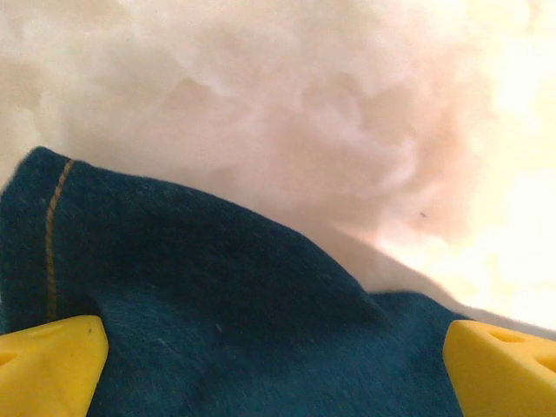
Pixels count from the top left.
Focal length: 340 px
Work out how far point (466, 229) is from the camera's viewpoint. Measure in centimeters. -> Roughly 13 cm
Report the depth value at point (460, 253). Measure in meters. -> Roughly 0.13 m
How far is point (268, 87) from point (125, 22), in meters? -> Roughly 0.05 m
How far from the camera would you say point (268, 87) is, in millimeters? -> Roughly 114 mm
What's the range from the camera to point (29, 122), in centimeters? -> Roughly 10 cm
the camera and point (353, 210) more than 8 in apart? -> Nope
